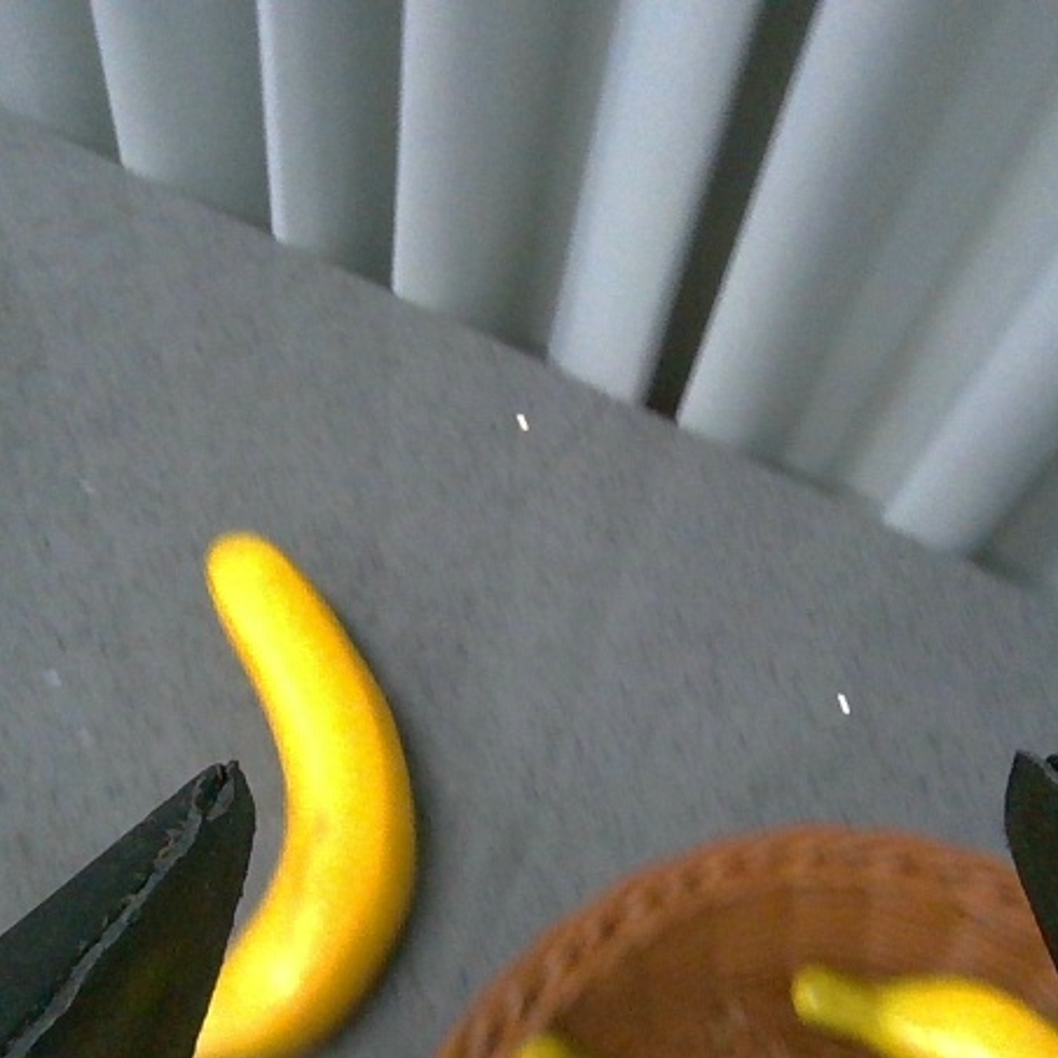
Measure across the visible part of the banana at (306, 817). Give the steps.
Actual size ≈ 14.8 cm
Opposite edges: (298, 1055), (315, 588)
Size in pixels = sqrt((315 - 298)^2 + (1055 - 588)^2) = 467 px
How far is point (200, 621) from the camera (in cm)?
35.1
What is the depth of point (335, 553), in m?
0.381
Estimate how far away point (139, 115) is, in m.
0.507
